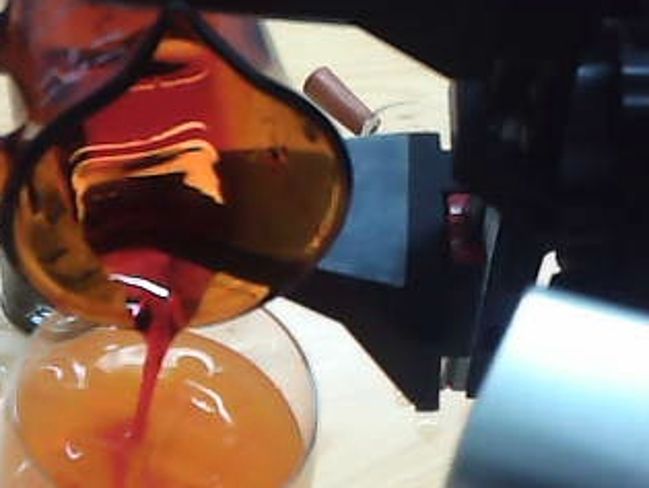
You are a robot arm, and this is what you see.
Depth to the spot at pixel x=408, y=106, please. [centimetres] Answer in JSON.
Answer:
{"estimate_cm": 58.8}
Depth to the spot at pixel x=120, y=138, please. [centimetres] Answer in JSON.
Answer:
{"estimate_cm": 14.9}
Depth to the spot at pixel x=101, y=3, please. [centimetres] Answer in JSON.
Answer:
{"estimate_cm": 15.0}
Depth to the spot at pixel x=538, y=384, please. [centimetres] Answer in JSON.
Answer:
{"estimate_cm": 9.1}
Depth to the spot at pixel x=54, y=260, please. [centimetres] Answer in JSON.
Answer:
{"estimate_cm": 15.9}
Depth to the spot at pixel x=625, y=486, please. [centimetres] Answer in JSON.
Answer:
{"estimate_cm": 8.6}
